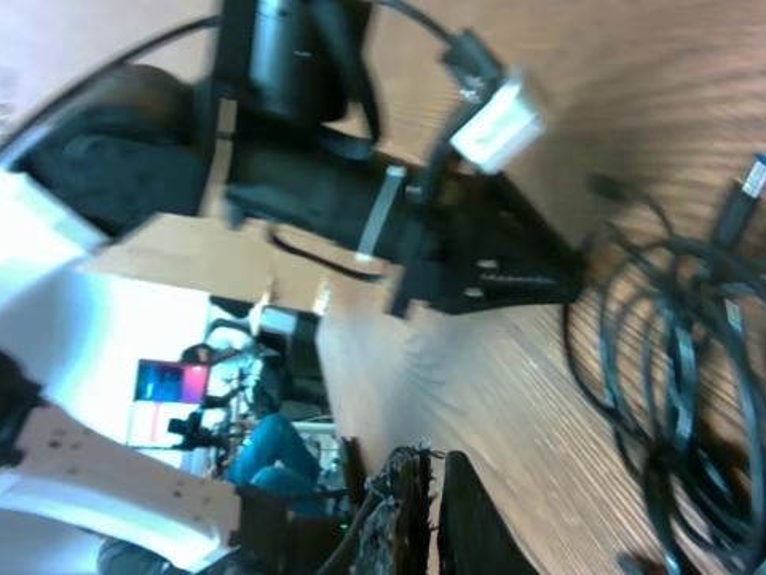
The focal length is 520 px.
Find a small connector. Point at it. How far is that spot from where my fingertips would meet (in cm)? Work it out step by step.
Where the fingertips would meet: pixel (439, 475), depth ≈ 9.5 cm
Small connector: pixel (744, 192), depth ≈ 20.6 cm
Forward = object depth - fingertip depth = 20.6 - 9.5 = 11.1 cm
Right of the fingertips ≈ 12.2 cm
Down from the fingertips ≈ -7.2 cm
Total distance = √(forward² + right² + down²) = √(11.1² + 12.2² + (-7.2)²) = 18.0 cm
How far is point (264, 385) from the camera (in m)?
3.324
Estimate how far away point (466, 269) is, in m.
0.272
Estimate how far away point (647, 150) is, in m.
0.280
